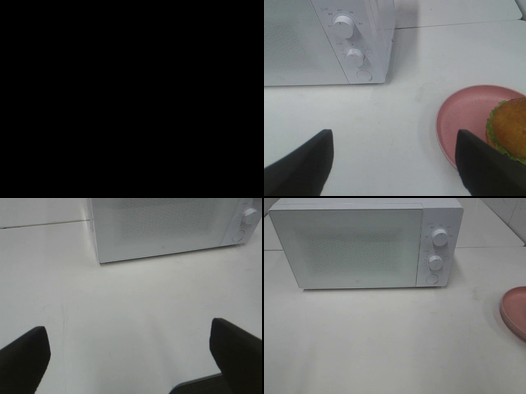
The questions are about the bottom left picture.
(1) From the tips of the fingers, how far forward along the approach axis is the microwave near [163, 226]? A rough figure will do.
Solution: 16 in
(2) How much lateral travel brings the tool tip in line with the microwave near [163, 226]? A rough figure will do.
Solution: right by 3 in
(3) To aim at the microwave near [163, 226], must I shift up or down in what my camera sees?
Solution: up
